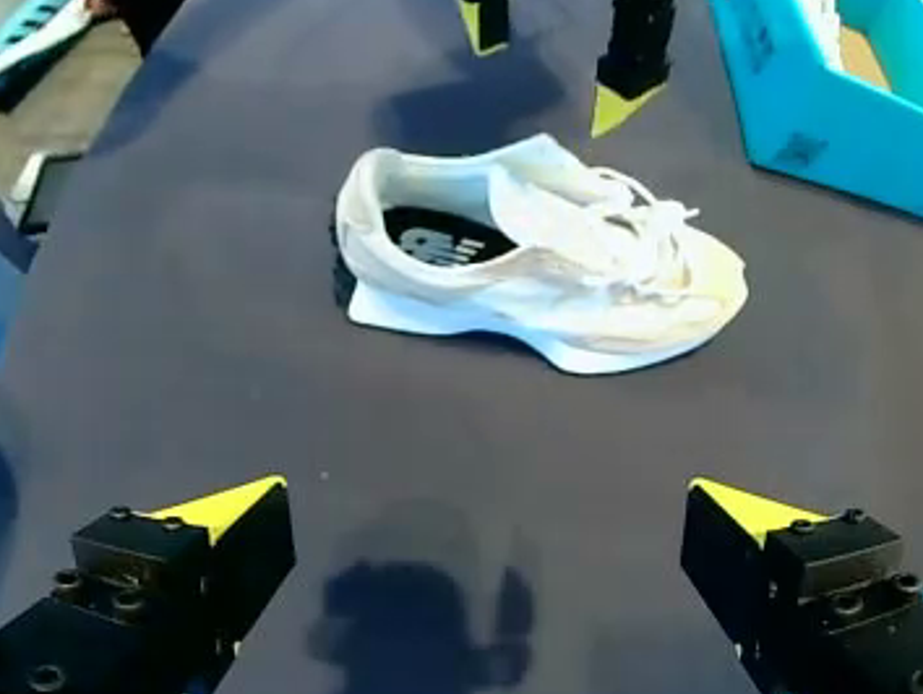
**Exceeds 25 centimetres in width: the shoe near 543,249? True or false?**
false

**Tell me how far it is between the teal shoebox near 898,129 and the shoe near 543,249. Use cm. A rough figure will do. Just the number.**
39

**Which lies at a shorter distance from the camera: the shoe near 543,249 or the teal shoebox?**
shoe

